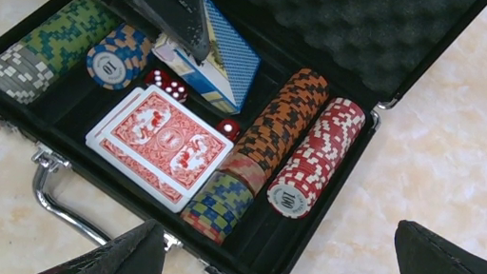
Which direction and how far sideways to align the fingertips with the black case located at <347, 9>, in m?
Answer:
0.052 m to the right, more or less.
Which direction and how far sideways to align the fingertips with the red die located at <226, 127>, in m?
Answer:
0.054 m to the left, more or less.
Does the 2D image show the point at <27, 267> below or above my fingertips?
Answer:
The point at <27, 267> appears below the fingertips in the 2D image.
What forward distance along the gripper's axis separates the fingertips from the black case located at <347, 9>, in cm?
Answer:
Still 25.9 cm.
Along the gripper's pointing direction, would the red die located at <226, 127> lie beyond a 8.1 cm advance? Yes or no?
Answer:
yes
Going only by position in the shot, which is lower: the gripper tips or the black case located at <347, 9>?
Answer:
The gripper tips are lower in the shot.
